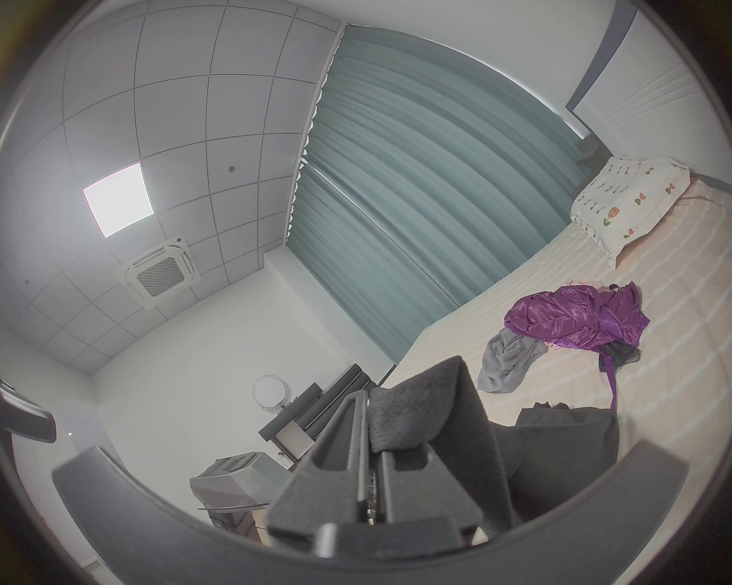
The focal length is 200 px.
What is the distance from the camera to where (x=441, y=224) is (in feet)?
5.297

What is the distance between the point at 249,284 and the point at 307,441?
2.681m

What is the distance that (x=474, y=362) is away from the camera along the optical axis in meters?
0.726

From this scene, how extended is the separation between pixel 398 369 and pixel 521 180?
65.98 inches

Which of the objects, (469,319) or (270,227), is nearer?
(469,319)

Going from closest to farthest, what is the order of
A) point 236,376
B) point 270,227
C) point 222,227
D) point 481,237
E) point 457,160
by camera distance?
point 457,160, point 481,237, point 222,227, point 236,376, point 270,227

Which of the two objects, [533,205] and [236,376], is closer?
[533,205]

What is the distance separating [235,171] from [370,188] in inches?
58.71

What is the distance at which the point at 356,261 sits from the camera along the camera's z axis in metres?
2.521

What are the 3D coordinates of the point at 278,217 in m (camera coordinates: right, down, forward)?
(-1.352, -1.157, 2.803)

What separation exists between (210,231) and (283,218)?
46.30 inches

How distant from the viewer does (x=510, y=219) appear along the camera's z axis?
1242 millimetres

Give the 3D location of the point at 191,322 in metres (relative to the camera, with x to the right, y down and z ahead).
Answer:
(-2.803, 0.477, 2.516)

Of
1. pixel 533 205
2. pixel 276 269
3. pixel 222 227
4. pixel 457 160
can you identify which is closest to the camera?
pixel 533 205

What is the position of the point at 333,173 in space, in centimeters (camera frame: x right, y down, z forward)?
(-36.5, -135.3, 203.9)

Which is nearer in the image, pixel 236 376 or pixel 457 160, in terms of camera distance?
pixel 457 160

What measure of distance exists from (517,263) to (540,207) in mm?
474

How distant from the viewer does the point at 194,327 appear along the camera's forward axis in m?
2.505

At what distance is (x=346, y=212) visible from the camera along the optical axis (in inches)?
87.10

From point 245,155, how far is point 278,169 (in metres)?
0.518

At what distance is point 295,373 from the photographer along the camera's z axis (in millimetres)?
2791

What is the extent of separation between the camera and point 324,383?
2.853 meters

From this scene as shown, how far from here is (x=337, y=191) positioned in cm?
213.8
